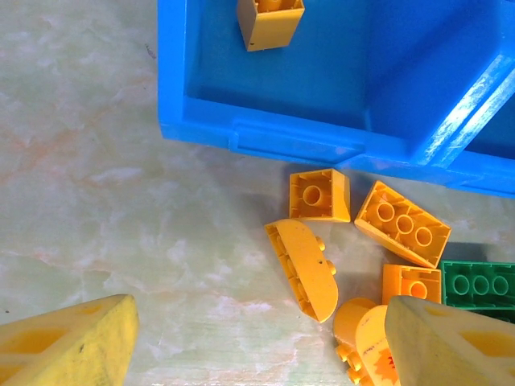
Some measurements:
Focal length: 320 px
If this photo were mirrored left to right, would the part of the blue tray at (390, 88) end up on the left half?
yes
Suppose the image is mirrored across its horizontal midline. Is the blue tray at (390, 88) then left or right of centre?
right
